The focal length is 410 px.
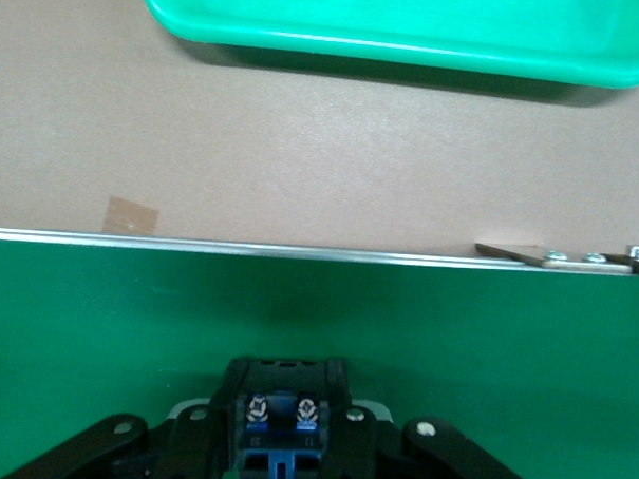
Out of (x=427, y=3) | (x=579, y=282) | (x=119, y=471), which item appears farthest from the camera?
(x=427, y=3)

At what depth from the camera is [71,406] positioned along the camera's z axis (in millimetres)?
161

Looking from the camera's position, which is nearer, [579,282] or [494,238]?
[579,282]

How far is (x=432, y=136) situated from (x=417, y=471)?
0.161m

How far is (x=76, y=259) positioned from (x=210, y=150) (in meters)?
0.093

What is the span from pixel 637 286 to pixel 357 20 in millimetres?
173

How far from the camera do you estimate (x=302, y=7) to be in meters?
0.210

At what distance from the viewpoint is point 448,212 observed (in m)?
0.217

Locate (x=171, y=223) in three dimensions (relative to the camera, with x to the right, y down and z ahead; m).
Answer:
(-0.082, -0.009, 0.226)

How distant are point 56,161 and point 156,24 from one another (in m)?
0.094

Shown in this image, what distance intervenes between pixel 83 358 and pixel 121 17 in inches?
6.95

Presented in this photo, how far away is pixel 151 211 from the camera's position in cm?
22.6

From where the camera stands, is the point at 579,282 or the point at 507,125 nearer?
the point at 579,282

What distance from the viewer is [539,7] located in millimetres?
204

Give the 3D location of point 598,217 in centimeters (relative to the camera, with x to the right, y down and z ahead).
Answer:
(14.6, -1.1, 21.4)

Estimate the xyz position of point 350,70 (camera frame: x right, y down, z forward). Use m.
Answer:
(0.016, -0.089, 0.213)

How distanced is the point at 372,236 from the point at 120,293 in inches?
4.93

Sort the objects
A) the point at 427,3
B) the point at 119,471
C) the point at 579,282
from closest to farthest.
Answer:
the point at 119,471 → the point at 579,282 → the point at 427,3

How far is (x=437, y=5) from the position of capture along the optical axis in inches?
8.13

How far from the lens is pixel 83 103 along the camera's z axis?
0.729ft

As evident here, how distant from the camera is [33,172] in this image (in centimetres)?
22.7

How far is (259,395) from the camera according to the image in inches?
5.05

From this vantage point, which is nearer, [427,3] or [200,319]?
[200,319]
